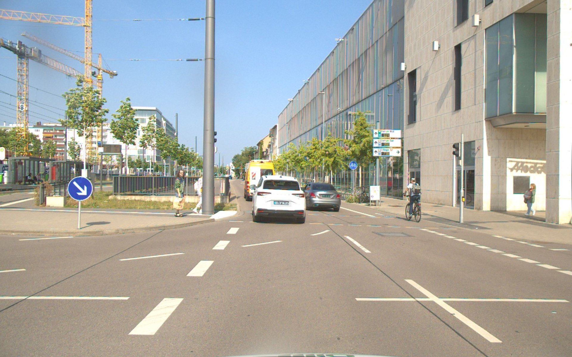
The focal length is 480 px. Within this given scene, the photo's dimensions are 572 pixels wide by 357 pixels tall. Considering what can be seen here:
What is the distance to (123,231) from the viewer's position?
12.8 metres

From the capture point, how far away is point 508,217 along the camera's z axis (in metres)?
21.7

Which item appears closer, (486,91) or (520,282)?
(520,282)

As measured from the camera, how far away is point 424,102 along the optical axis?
32814mm

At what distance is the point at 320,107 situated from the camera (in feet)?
234

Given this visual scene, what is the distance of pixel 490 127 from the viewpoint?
2518 cm

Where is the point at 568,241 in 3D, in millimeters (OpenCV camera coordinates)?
(8261, 1869, 14318)

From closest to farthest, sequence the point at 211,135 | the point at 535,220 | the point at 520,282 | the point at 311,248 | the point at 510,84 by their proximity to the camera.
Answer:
the point at 520,282 < the point at 311,248 < the point at 211,135 < the point at 535,220 < the point at 510,84

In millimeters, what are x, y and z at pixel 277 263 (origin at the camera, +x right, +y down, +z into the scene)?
(-251, 1600, 9168)

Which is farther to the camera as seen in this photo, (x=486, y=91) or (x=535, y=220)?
(x=486, y=91)

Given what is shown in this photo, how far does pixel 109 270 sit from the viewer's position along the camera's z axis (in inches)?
319

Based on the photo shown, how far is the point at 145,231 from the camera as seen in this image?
524 inches

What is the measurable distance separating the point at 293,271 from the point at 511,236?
9997 millimetres

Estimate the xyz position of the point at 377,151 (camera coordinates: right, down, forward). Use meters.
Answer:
(5.54, -1.44, 30.75)

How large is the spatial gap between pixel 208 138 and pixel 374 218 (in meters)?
8.20

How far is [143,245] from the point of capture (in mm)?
11049

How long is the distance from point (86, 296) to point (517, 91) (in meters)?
21.9

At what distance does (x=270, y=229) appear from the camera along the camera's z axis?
15.1 m

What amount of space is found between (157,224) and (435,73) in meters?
22.7

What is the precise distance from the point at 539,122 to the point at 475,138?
3477 mm

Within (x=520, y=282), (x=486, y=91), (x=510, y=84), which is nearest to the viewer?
(x=520, y=282)

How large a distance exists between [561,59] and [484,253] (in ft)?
39.8

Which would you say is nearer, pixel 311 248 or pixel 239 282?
pixel 239 282
